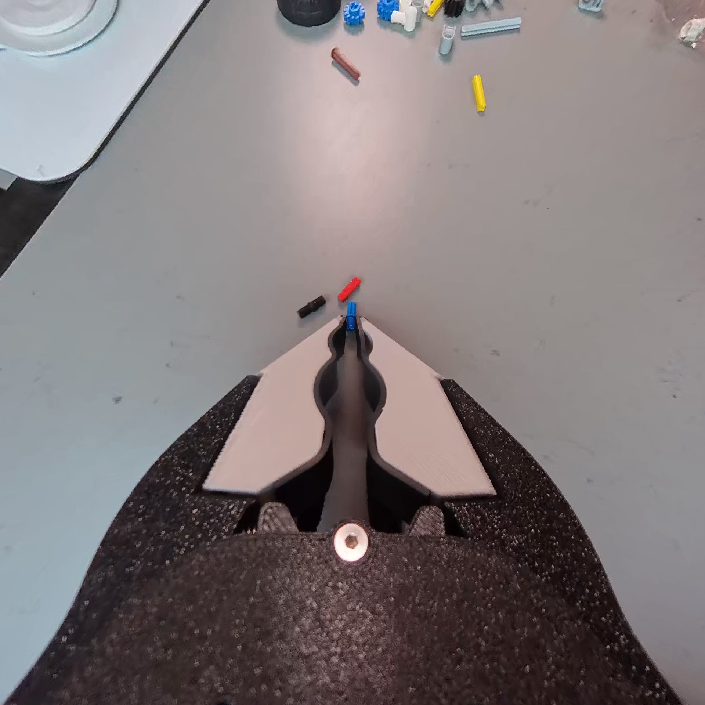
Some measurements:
Which is nearer to the camera, would you say: the point at x=40, y=210 or the point at x=4, y=524?
Options: the point at x=4, y=524 | the point at x=40, y=210
the point at x=4, y=524
Is the distance from the camera to the point at x=101, y=61 greater than the distance to the point at x=223, y=350?
Options: Yes | No
Yes
What's the 3D distance the point at x=223, y=350 to the point at x=205, y=261?
Options: 2.1 in | 1.0 in
2.1 in
Along the viewing direction, how far away is the point at x=205, y=261?
Options: 6.5 in | 11.5 in
6.5 in
